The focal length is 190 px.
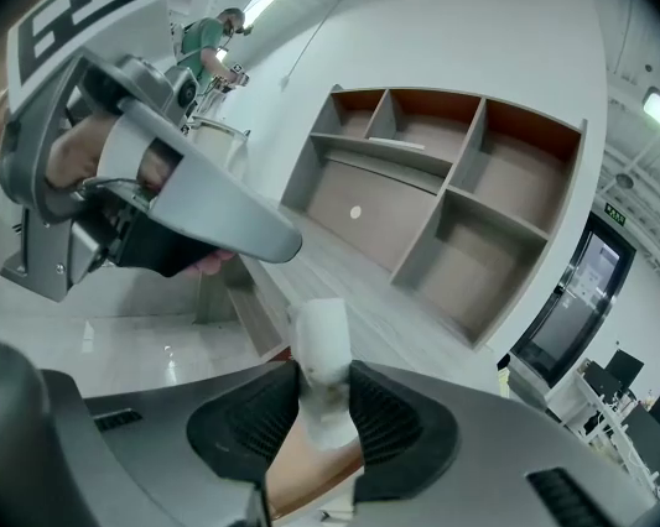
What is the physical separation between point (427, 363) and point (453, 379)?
0.158 feet

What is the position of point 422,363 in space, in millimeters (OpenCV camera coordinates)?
(123, 130, 214)

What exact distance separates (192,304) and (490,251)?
48.65 inches

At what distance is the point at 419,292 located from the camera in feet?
1.73

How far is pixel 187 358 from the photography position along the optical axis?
0.64m

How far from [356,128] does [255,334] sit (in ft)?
3.13

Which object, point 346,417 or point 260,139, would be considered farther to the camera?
point 260,139

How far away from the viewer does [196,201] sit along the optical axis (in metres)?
0.06

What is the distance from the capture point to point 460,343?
330mm

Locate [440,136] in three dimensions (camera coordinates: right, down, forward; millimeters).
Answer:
(358, -411, 495)

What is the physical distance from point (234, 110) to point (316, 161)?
2.47 meters

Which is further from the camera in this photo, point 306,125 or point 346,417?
point 306,125

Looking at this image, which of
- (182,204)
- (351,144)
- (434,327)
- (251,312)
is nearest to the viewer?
(182,204)

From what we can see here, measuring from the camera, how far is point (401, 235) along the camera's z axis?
0.58 meters

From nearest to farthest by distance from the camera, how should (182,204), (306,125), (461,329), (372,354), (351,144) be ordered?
(182,204), (372,354), (461,329), (351,144), (306,125)

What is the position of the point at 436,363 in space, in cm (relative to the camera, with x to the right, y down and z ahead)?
(15.3, 14.1, 22.8)

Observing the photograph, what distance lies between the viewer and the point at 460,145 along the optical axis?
1.495ft

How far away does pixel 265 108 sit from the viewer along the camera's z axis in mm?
1375

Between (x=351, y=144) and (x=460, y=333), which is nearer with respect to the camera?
(x=460, y=333)

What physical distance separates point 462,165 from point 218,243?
0.54 m

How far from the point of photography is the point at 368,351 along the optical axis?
0.629 ft

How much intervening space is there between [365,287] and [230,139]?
1493 mm

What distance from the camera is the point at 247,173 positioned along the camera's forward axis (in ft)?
4.80
